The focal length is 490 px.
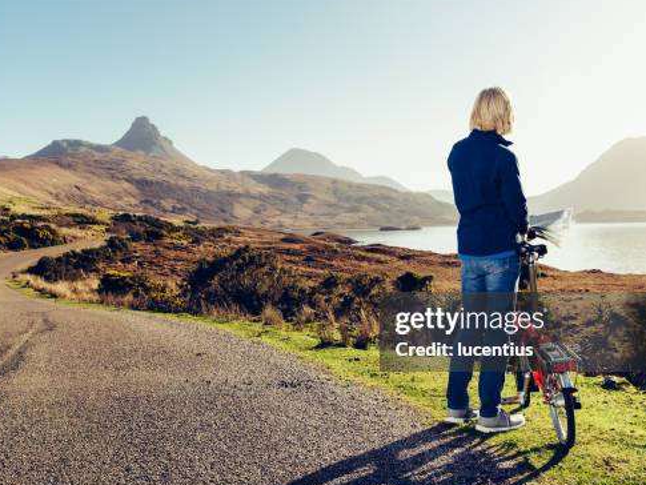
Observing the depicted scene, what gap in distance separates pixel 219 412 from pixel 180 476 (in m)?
1.48

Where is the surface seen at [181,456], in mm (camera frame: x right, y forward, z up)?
(-1268, 4394, -1919)

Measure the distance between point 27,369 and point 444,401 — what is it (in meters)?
6.02

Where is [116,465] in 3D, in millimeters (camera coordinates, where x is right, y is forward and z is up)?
(-1797, 4243, -1942)

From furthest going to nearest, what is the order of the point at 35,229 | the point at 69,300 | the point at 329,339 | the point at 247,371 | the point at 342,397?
1. the point at 35,229
2. the point at 69,300
3. the point at 329,339
4. the point at 247,371
5. the point at 342,397

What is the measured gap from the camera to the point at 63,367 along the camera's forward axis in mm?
7478

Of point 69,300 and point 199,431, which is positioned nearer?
point 199,431

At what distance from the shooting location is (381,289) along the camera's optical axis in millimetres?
18653

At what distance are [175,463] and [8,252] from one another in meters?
32.9

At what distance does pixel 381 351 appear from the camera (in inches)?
361

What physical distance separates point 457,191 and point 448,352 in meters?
5.57

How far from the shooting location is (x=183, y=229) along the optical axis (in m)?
51.9

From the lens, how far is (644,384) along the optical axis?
24.5 feet

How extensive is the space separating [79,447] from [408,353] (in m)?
5.91

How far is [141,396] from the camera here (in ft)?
20.1

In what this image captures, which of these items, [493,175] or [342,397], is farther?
[342,397]

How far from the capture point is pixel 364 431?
499 cm

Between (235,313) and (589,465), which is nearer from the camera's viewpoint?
(589,465)

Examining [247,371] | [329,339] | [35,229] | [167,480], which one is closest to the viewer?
[167,480]

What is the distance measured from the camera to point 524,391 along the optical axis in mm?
5488

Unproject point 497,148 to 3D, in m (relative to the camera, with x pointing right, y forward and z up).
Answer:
(1.55, 4.45, 0.83)

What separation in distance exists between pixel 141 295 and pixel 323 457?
43.9ft

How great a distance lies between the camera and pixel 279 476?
13.2 feet
